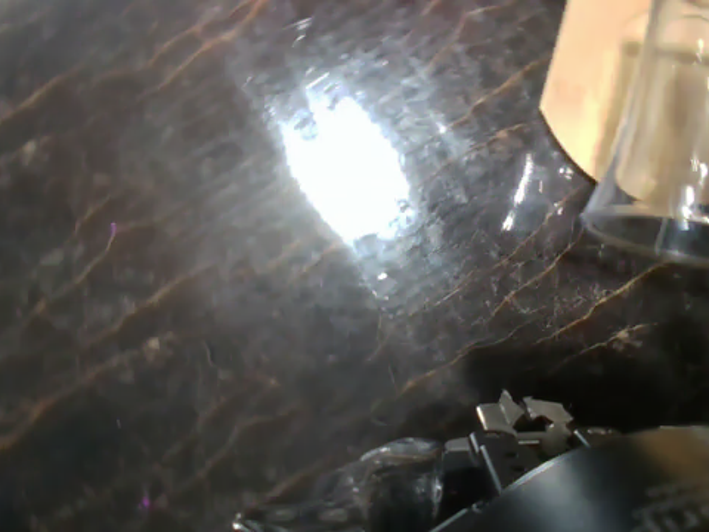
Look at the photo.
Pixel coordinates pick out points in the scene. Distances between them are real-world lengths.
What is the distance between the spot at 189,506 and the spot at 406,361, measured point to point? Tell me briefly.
The distance is about 6.5 in.
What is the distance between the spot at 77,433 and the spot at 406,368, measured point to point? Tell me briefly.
The distance is about 8.4 in.
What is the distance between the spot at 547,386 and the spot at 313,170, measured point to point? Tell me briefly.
The distance is about 7.9 in.
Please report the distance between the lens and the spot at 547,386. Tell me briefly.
Somewhere near 16.4 in.
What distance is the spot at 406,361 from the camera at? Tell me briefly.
16.6 in, roughly.
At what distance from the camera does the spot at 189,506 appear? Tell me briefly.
I'd estimate 17.2 in.
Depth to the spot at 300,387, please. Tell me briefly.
Depth: 16.9 in.
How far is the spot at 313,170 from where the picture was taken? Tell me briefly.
Close to 16.7 in.
